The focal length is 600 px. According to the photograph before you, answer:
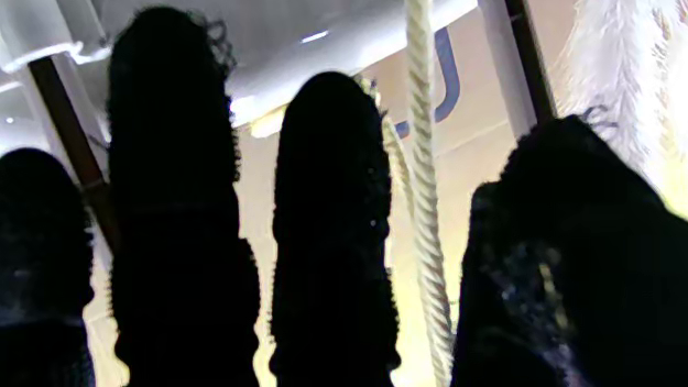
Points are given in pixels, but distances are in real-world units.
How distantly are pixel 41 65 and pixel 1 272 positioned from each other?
0.063 metres

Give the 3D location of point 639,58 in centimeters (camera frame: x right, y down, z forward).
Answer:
(19.9, -9.3, 43.9)

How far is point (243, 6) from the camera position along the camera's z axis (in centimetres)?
14.3

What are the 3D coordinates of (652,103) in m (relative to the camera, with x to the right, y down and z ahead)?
(0.212, -0.063, 0.449)

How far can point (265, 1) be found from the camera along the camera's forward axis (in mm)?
145

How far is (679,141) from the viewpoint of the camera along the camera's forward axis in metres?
0.458

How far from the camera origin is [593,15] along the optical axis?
0.426 metres

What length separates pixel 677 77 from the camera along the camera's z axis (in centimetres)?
45.4

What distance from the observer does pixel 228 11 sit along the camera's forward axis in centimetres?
14.2

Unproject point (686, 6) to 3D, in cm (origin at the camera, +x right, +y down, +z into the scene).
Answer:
(23.7, -13.2, 45.1)

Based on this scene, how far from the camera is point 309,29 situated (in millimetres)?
149

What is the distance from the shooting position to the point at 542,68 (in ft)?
0.524

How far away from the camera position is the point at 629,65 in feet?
1.434
